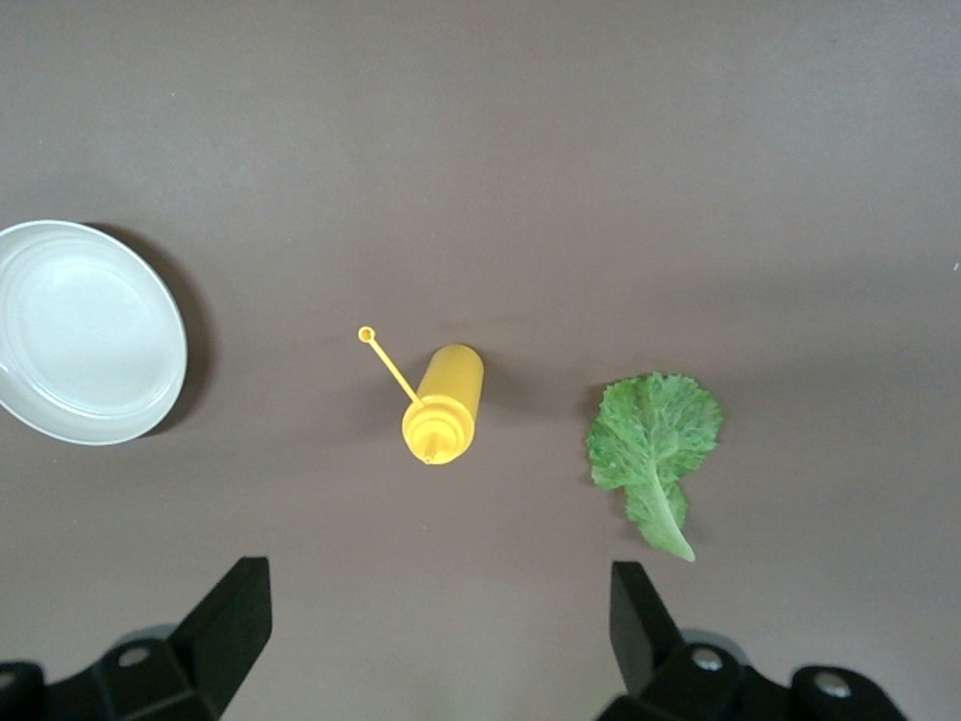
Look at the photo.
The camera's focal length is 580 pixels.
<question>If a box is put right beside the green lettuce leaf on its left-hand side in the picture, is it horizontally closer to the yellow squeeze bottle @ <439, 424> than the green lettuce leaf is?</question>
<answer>yes</answer>
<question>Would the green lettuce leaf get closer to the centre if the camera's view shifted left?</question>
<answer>no</answer>
